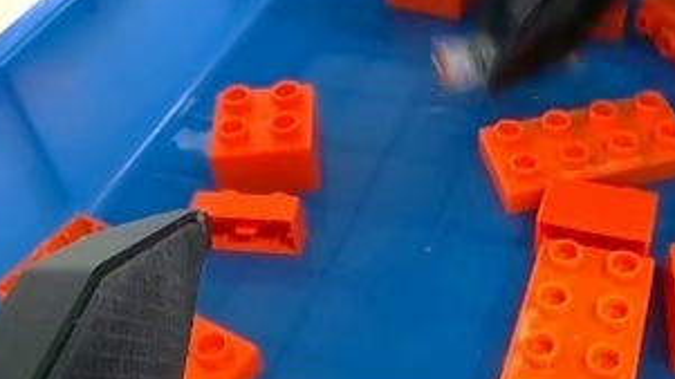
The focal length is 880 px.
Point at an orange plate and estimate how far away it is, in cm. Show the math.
Position in the image: (572, 362)
Endpoints: (512, 343), (635, 367)
Apparent size = sqrt((635 - 512)^2 + (367 - 343)^2) = 125 px
Physical size ≈ 3.0 cm
Distance = focal length * physical size / apparent size = 880 * 3.0 / 125 = 21.1 cm
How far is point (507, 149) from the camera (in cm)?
27.1
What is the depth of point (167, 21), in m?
0.294
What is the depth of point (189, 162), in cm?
28.5
